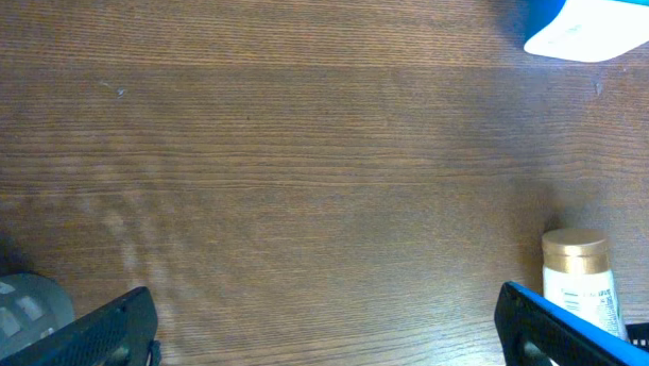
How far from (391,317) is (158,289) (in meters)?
0.207

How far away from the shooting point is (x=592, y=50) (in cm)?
29.5

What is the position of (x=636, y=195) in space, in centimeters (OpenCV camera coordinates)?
(31.4, 1.2, 33.9)

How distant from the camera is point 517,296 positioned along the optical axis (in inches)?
3.40

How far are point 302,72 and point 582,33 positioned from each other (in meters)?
0.233

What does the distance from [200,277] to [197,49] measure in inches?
7.57

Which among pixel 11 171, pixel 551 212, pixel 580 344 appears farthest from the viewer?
pixel 551 212

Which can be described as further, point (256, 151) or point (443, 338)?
point (443, 338)

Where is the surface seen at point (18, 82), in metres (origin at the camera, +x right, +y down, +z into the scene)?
(-0.243, -0.080, 0.274)

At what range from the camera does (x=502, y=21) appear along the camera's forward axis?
0.315 m

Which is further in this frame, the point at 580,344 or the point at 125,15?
the point at 125,15

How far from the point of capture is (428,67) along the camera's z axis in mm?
310

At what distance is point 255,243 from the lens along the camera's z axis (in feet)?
0.985

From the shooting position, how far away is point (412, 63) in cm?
30.8

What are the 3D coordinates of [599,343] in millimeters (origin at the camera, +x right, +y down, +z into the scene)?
(53, 31, 65)

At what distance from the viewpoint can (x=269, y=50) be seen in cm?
29.4

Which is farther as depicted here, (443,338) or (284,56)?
(443,338)

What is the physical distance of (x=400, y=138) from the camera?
0.310 meters

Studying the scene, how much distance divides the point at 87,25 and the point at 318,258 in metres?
0.270

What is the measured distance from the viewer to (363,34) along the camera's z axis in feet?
0.991

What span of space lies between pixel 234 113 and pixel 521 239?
291 millimetres

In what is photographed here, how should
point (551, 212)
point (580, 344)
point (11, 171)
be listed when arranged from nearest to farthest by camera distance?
point (580, 344) < point (11, 171) < point (551, 212)

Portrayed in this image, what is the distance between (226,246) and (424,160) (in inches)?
7.52
